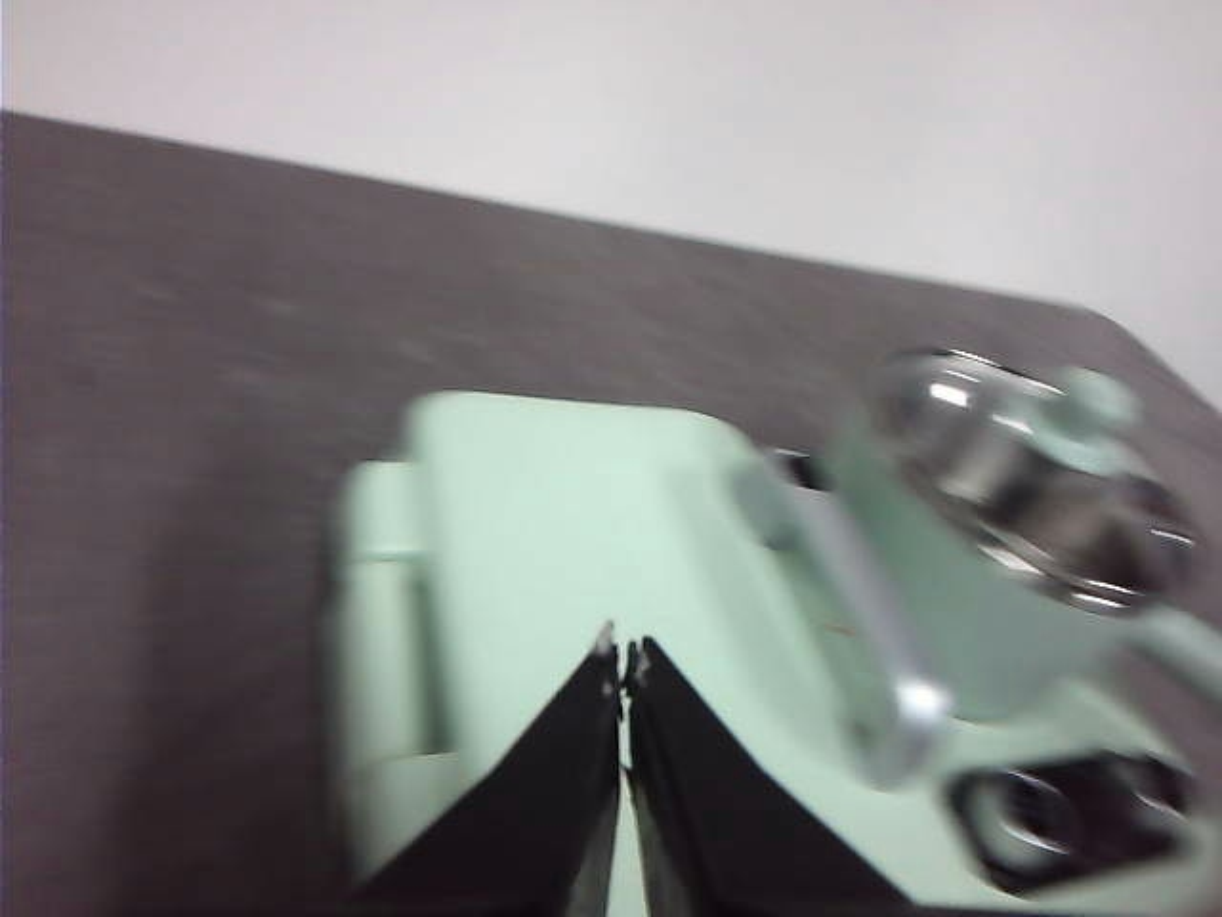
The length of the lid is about 145 millimetres.
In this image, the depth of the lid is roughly 369 millimetres.
